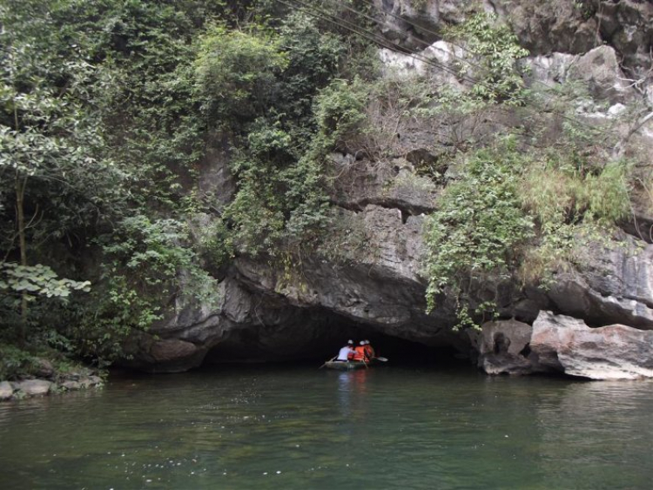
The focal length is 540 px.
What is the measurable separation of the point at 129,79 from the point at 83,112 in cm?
318

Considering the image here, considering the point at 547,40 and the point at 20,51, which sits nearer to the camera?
the point at 20,51

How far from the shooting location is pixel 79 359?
44.5 feet

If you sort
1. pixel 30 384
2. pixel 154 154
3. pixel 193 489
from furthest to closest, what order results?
pixel 154 154 > pixel 30 384 > pixel 193 489

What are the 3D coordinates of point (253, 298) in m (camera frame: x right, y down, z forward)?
(-2.04, 1.52, 15.28)

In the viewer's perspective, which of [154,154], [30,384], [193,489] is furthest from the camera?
[154,154]

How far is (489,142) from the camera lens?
14.3m

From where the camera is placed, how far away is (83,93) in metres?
13.4

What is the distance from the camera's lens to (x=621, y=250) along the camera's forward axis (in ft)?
39.7

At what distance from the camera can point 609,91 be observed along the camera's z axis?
1503 centimetres

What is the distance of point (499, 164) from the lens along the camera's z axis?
1348 cm

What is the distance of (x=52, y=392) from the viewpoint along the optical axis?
37.0ft

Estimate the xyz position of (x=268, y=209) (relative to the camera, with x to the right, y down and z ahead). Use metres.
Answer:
(-1.52, -0.93, 14.23)

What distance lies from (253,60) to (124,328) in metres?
7.57

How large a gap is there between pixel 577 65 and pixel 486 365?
29.0ft

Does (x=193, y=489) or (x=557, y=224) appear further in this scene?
(x=557, y=224)

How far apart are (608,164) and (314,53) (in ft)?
27.1

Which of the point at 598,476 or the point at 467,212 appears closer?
the point at 598,476

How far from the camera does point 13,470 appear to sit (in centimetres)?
593

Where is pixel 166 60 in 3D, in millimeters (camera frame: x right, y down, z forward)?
(-4543, -5249, 15461)

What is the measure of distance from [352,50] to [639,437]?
507 inches

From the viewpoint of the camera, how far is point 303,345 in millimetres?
18672

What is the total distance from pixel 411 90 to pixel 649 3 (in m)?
7.45
